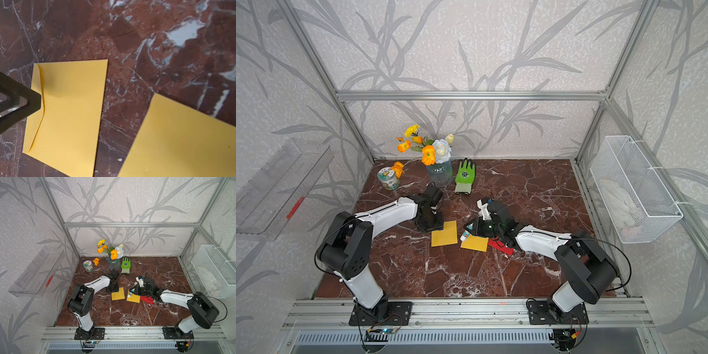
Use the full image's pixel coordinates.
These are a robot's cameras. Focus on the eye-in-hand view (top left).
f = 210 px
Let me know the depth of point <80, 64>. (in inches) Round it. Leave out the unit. 9
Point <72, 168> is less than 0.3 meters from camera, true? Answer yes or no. yes
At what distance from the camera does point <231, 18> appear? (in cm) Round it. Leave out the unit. 16
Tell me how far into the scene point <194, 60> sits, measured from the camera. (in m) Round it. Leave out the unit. 0.17
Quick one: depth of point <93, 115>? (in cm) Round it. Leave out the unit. 20
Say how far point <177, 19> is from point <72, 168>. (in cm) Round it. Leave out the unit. 15
